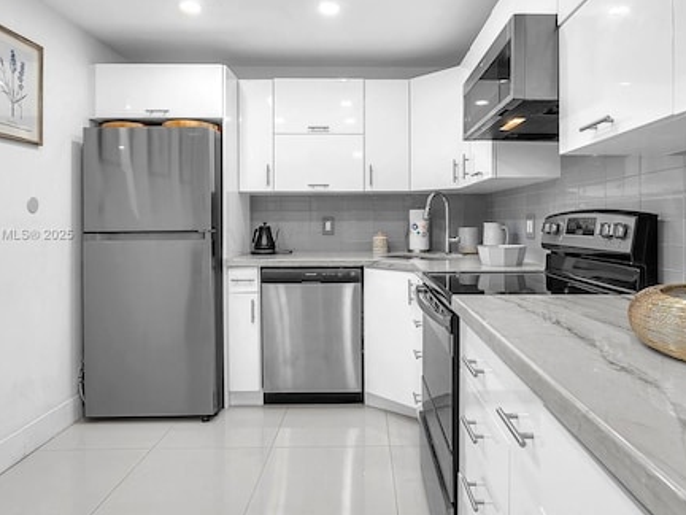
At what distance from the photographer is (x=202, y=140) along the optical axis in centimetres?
296

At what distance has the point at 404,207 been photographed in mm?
3779

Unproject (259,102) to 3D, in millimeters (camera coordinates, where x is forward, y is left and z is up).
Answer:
(3446, 568, 1080)

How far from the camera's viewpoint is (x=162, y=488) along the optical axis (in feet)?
7.43

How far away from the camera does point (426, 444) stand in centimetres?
200

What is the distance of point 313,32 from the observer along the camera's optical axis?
9.97 feet

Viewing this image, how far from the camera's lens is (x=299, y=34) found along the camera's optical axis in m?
3.07

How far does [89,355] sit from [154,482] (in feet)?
3.49

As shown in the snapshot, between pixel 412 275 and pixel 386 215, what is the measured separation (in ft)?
3.58

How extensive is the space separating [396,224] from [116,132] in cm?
197

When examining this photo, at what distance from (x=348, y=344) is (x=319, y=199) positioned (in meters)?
1.19

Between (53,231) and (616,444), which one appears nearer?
(616,444)

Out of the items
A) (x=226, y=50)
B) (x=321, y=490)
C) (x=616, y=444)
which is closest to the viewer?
(x=616, y=444)

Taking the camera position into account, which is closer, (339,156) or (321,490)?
(321,490)

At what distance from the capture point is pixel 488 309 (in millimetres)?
1284

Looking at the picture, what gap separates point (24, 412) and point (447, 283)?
2.23m

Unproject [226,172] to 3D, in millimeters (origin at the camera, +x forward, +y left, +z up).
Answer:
(3185, 729, 544)

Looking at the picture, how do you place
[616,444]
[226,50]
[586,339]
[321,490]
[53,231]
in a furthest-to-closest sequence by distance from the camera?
[226,50] > [53,231] > [321,490] > [586,339] > [616,444]

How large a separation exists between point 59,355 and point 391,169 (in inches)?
90.6

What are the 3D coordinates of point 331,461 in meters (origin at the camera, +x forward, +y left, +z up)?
(2.43, 0.05, -0.97)

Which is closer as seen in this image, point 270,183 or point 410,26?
point 410,26

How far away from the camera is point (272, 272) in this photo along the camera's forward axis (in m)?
3.17

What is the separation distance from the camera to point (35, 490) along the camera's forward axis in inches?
91.4
